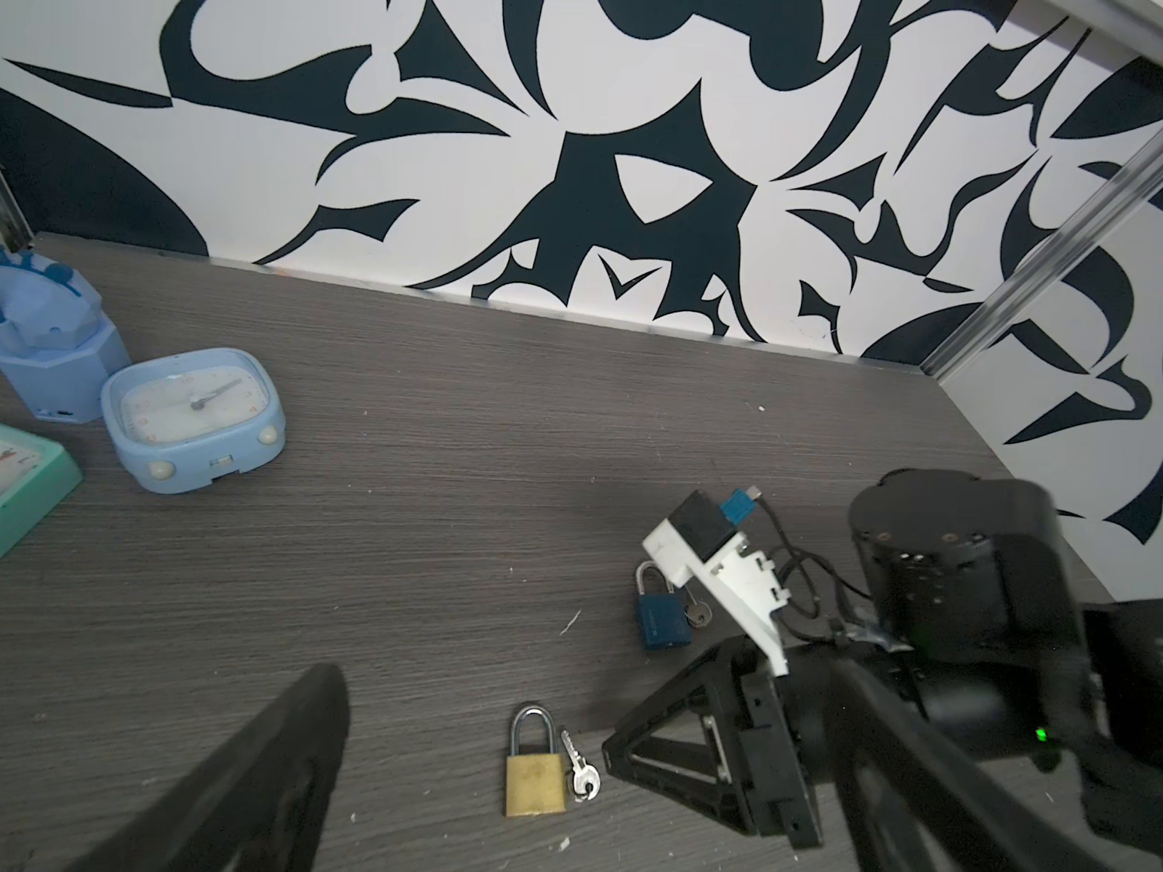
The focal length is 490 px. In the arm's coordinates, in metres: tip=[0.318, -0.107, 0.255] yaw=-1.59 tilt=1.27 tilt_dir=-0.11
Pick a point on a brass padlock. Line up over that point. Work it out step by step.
Brass padlock: pixel (534, 770)
Spot straight below the gripper: (440, 859)
Error right in the picture ≈ 0.046 m
Error up in the picture ≈ 0.037 m
Picture right, in the arm's axes = (cos(yaw), sin(yaw)) = (cos(-1.59), sin(-1.59)) = (-0.019, -1.000)
Picture up, in the arm's axes = (-sin(yaw), cos(yaw)) = (1.000, -0.019)
Move = error right * picture right + error up * picture up = 0.046 * (-0.019, -1.000) + 0.037 * (1.000, -0.019) = (0.036, -0.047) m
Target = tip + move = (0.318, -0.107) + (0.036, -0.047) = (0.354, -0.154) m
Length of the move = sqrt(0.036^2 + (-0.047)^2) = 0.059 m
Lined up before the move (within 0.02 m)? 0.059 >= 0.02, so no
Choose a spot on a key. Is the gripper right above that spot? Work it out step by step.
Key: pixel (583, 773)
Spot straight below the gripper: (440, 859)
Error right in the picture ≈ 0.078 m
Error up in the picture ≈ 0.039 m
Picture right, in the arm's axes = (cos(yaw), sin(yaw)) = (cos(-1.59), sin(-1.59)) = (-0.019, -1.000)
Picture up, in the arm's axes = (-sin(yaw), cos(yaw)) = (1.000, -0.019)
Move = error right * picture right + error up * picture up = 0.078 * (-0.019, -1.000) + 0.039 * (1.000, -0.019) = (0.038, -0.079) m
Target = tip + move = (0.318, -0.107) + (0.038, -0.079) = (0.356, -0.186) m
Length of the move = sqrt(0.038^2 + (-0.079)^2) = 0.088 m
Lined up (within 0.02 m)? 0.088 >= 0.02, so no
